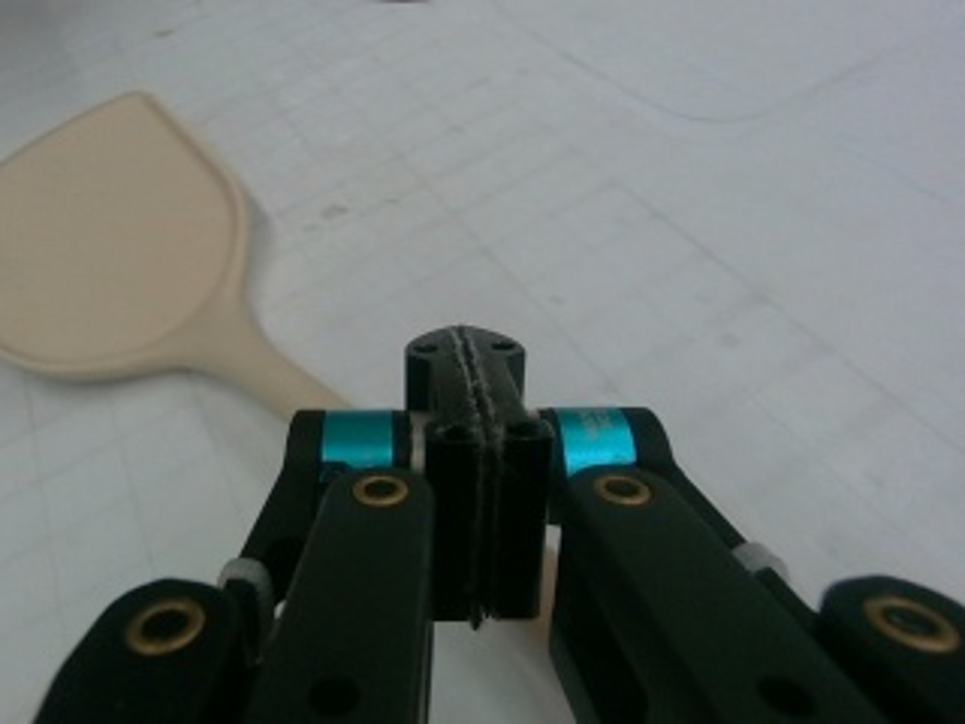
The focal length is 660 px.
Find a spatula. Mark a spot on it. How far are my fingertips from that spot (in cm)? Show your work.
Where the fingertips would meet: at (443, 399), depth ≈ 11.2 cm
Spatula: at (94, 254), depth ≈ 22.9 cm
Forward = object depth - fingertip depth = 22.9 - 11.2 = 11.7 cm
Right of the fingertips ≈ -11.3 cm
Down from the fingertips ≈ -4.4 cm
Straight-line distance = √(forward² + right² + down²) = √(11.7² + (-11.3)² + (-4.4)²) = 16.9 cm
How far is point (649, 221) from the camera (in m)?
0.191
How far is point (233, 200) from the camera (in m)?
0.228
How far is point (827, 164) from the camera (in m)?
0.190
